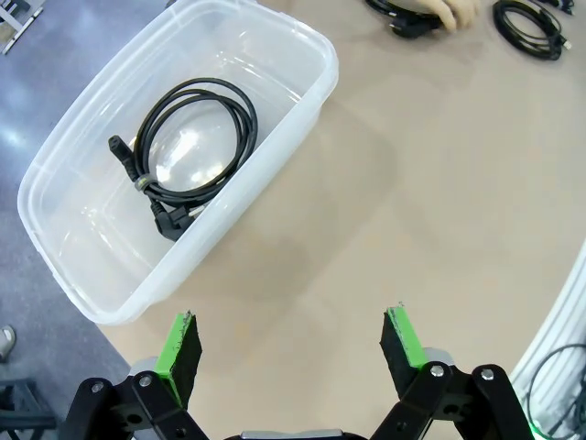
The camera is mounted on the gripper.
Prompt: camera to the surface at <165, 309> distance pls
A. 241 mm B. 357 mm
Response: B

Prompt: I'd like the distance from the camera to the surface at <396, 271>.
A. 547 mm B. 344 mm C. 216 mm
Response: B

Prompt: Which is farther away in this picture, the surface at <433, 49> or the surface at <50, 102>?
A. the surface at <433, 49> B. the surface at <50, 102>
Response: B

